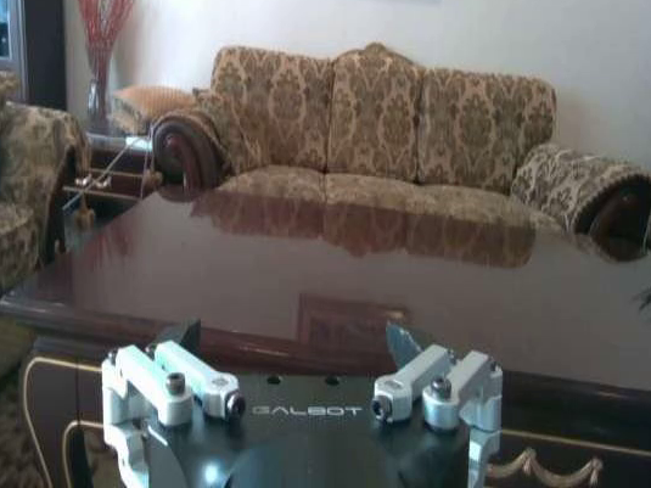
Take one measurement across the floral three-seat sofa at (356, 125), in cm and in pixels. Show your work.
Physical size ≈ 201.1 cm
Endpoints: (195, 103), (630, 163)
Apparent size = √((630 - 195)² + (163 - 103)²) = 439 px
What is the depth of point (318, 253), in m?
1.051
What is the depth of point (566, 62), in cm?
251.0
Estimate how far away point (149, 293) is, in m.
0.788
